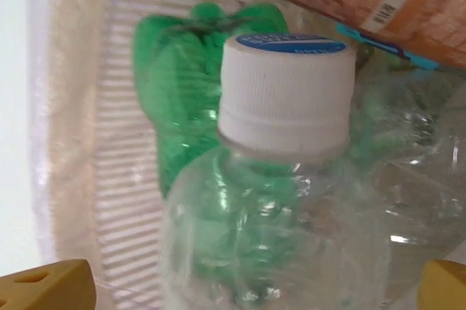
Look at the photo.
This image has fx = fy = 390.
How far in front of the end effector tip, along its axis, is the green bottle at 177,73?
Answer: About 0.058 meters
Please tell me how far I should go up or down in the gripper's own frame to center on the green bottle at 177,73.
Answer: 0.033 meters up
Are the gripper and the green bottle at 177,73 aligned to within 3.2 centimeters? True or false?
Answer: False
